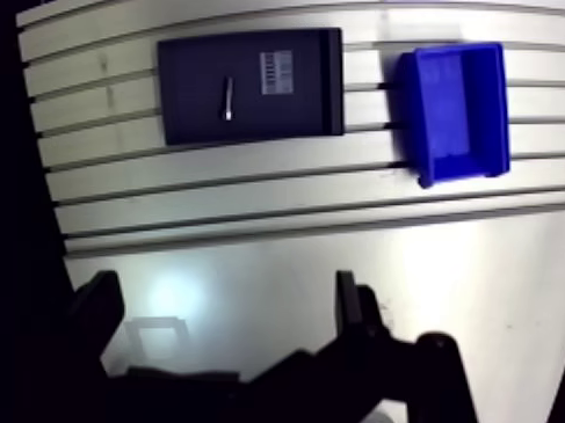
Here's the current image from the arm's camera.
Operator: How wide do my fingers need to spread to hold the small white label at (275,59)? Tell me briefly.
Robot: The width across the small white label at (275,59) works out to 0.035 meters.
